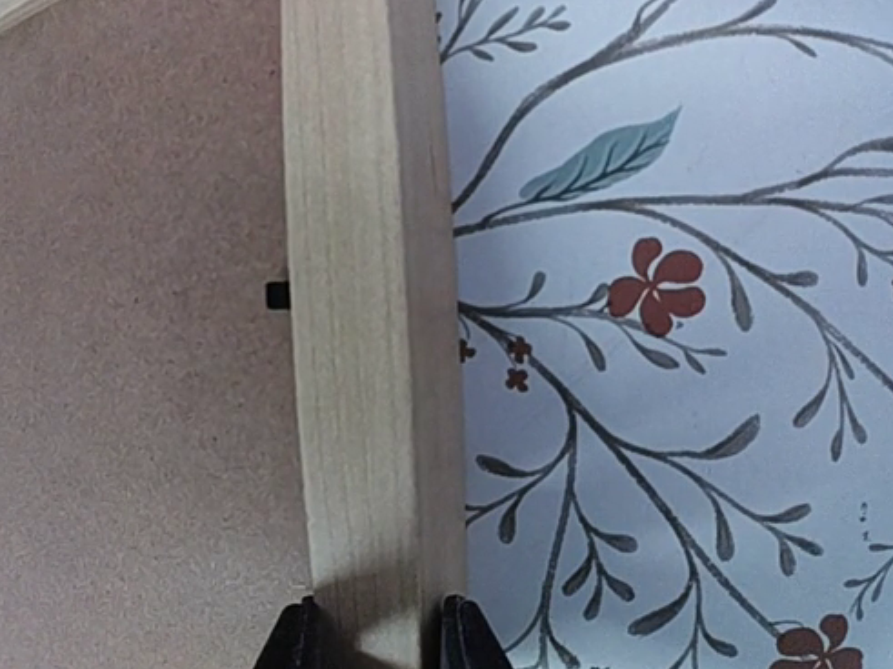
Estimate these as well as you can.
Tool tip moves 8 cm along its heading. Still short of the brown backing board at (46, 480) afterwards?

No.

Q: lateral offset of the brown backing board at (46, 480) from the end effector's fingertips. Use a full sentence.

Laterally, the brown backing board at (46, 480) lies away from the gripper tips by 8.7 cm left.

